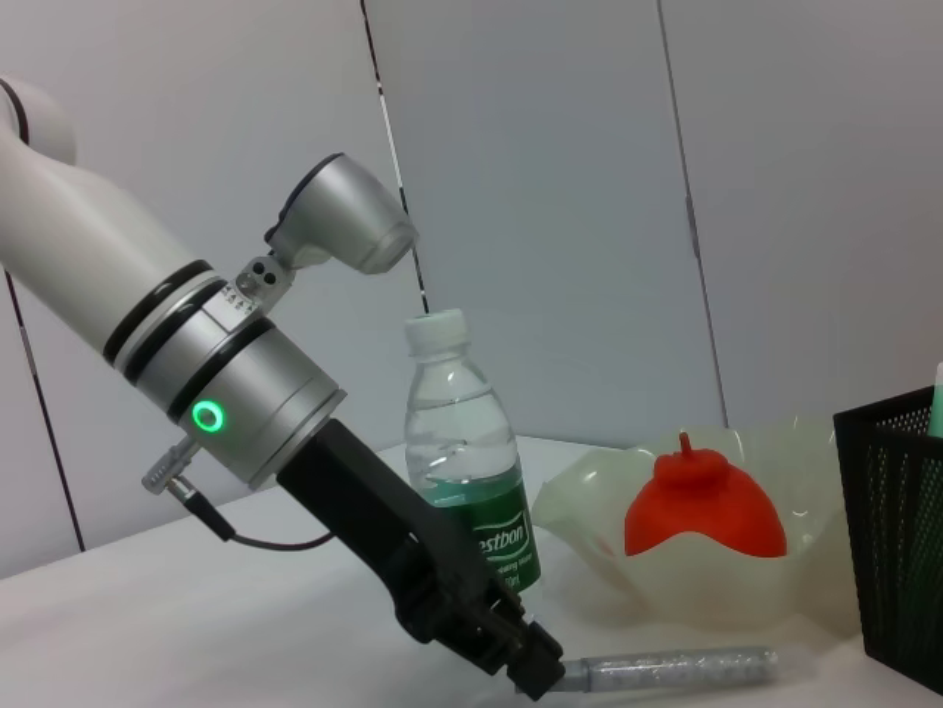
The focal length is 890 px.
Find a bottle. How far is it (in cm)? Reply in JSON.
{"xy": [472, 474], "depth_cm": 44.8}
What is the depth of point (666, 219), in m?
0.707
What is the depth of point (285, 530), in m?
0.775
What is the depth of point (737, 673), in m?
0.398
